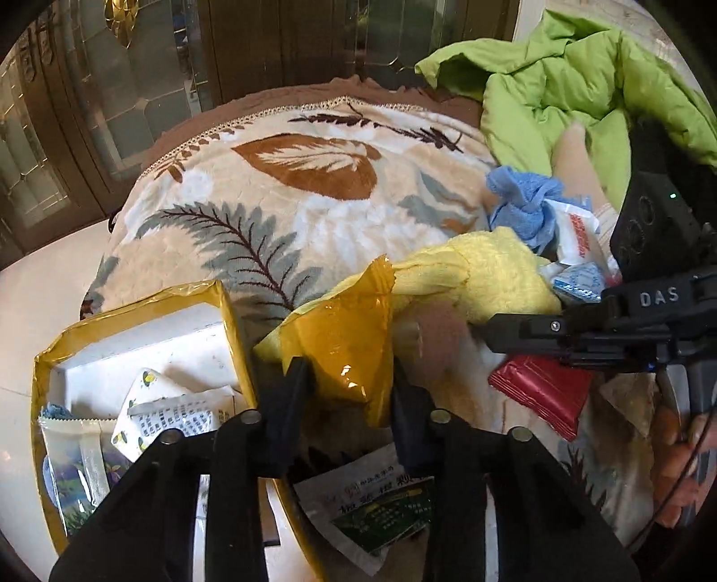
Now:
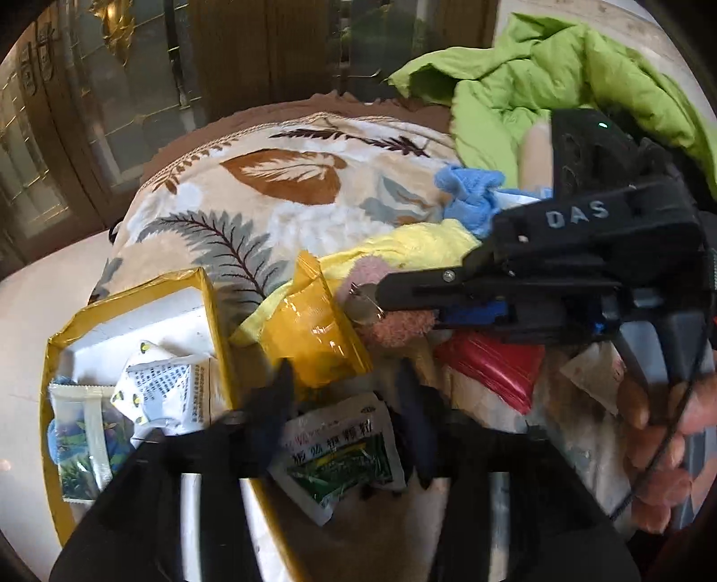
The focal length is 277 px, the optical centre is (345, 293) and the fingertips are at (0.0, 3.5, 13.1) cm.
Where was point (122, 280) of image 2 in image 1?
[118, 285]
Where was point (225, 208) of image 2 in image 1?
[240, 201]
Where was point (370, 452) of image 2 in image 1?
[424, 498]
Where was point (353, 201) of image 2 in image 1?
[391, 198]
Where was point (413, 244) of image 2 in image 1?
[479, 259]
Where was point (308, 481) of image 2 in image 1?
[358, 532]
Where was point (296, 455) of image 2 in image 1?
[344, 506]
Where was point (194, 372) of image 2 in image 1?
[217, 421]
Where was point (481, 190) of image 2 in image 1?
[540, 199]
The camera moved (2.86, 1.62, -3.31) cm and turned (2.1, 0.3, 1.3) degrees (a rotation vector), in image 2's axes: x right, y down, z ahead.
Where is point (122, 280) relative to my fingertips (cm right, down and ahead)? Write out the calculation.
Match in image 1: (118, 285)
Lens distortion: too large to triangulate
Estimated depth ≈ 20.5 cm
Right of the camera ≈ -21.7 cm
Down from the camera ≈ -1.3 cm
Offset = (right, down, depth) − fingertips = (-21.7, -1.3, 20.5) − (0.0, 3.5, 13.1) = (-21.7, -4.8, 7.4) cm
Is that point where the fingertips would close? no
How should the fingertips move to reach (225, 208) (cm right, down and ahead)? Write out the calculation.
Match in image 1: (240, 201)
Lens distortion: too large to triangulate
Estimated depth ≈ 25.1 cm
Right of the camera ≈ -12.1 cm
Down from the camera ≈ -8.5 cm
Offset = (right, down, depth) − fingertips = (-12.1, -8.5, 25.1) − (0.0, 3.5, 13.1) = (-12.1, -12.0, 12.0) cm
Is that point where the fingertips would close? no
